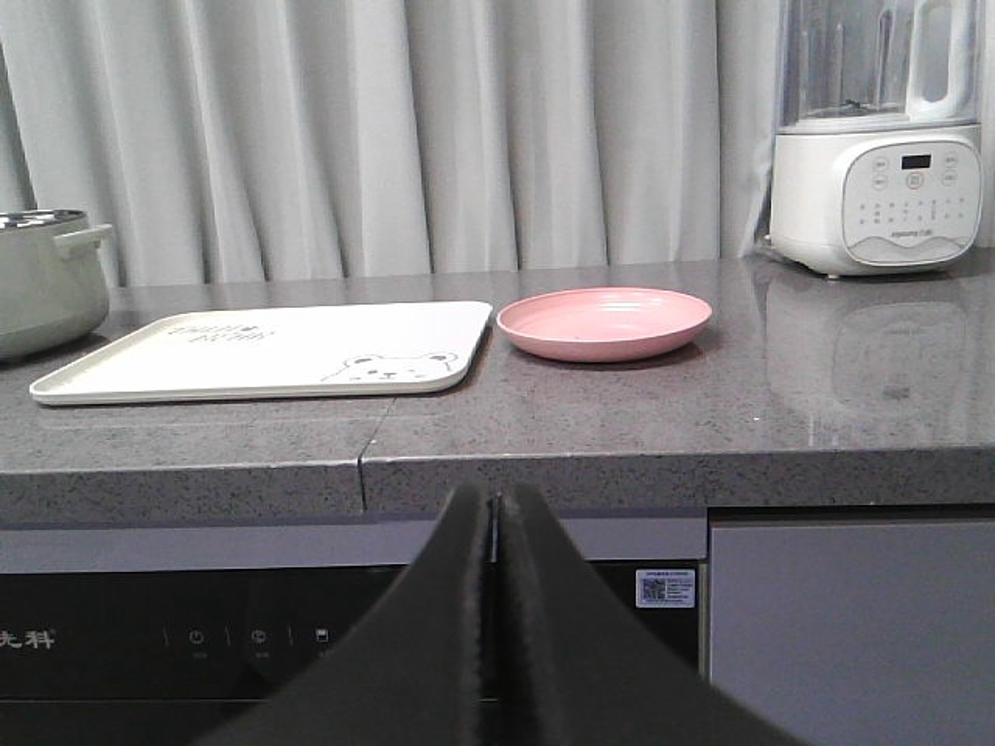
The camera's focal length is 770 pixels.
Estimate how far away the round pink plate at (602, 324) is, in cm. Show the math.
Actual size: about 19.3 cm
Edge pixels: (498, 324), (705, 324)
Size in pixels = 705 - 498 = 207 px
Distance = focal length * actual size / size in pixels = 770 * 19.3 / 207 = 71.8 cm
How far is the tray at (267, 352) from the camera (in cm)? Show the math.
Actual size: about 37.7 cm
Edge pixels: (78, 360), (476, 345)
Size in pixels = sqrt((476 - 78)^2 + (360 - 345)^2) = 398 px
Distance = focal length * actual size / size in pixels = 770 * 37.7 / 398 = 72.9 cm
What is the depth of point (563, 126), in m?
1.059
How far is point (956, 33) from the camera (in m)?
0.832
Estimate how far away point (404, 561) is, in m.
0.546
